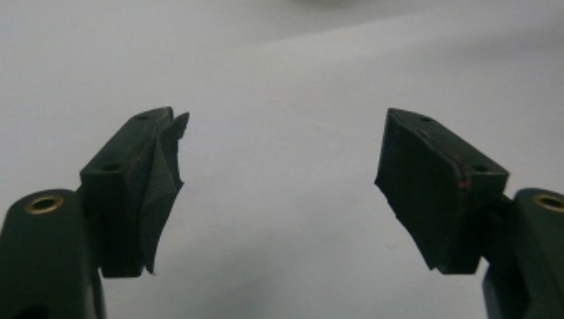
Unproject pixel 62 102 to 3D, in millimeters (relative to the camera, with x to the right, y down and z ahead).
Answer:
(-112, -29, 177)

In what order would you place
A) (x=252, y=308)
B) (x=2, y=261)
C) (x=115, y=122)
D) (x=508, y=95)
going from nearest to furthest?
(x=2, y=261) → (x=252, y=308) → (x=115, y=122) → (x=508, y=95)

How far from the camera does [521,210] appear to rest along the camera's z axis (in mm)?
73

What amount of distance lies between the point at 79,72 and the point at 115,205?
0.508 feet

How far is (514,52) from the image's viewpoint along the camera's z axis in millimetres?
266

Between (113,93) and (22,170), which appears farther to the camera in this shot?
(113,93)

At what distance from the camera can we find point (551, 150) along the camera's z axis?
0.201 metres

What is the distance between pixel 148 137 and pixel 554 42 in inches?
12.58

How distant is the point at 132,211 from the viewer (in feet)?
0.246

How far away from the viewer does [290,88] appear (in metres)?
0.206

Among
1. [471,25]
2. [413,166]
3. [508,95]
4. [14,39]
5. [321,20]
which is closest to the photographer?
[413,166]

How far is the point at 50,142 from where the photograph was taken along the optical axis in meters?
0.159

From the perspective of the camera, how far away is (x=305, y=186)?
163 millimetres

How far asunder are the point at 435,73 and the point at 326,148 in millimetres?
105

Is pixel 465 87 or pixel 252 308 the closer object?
pixel 252 308

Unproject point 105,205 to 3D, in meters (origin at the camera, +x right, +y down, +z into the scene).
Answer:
(-0.037, 0.010, 0.073)

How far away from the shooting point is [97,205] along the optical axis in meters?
0.073

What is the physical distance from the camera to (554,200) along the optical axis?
7.6cm

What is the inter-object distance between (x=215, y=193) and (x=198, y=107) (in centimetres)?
5.6

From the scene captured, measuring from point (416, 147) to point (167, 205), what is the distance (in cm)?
6.8

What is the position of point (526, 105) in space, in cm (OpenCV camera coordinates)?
(14.7, -3.3, 22.5)

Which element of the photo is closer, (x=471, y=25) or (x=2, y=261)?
(x=2, y=261)

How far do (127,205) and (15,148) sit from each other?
0.120 meters
